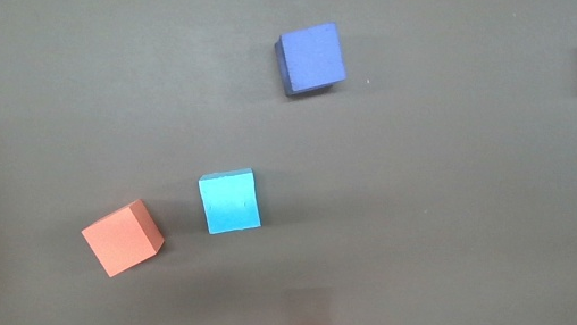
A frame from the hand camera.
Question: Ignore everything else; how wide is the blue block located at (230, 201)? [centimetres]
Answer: around 5.9 cm

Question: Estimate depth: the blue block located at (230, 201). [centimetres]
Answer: around 48.1 cm

